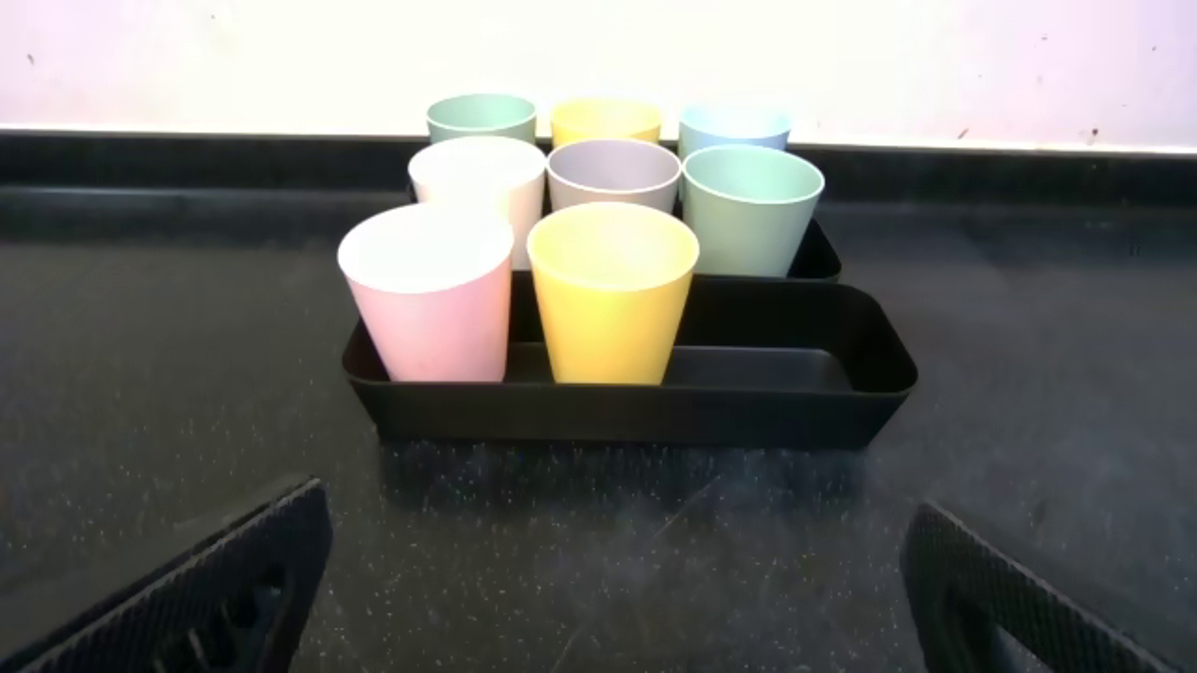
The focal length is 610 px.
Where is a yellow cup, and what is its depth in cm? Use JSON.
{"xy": [612, 251], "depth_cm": 30.1}
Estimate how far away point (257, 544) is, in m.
0.08
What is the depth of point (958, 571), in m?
0.08
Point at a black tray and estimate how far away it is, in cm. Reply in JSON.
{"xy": [792, 374], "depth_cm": 32.2}
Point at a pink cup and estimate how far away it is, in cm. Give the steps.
Pixel: (425, 253)
Edge pixels: (426, 204), (426, 380)
Span in pixels = 380 - 204 = 176 px
Physical span ≈ 8.2 cm
Depth = focal length * physical span / span in pixels = 610 * 8.2 / 176 = 28.4 cm
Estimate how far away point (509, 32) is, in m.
0.42
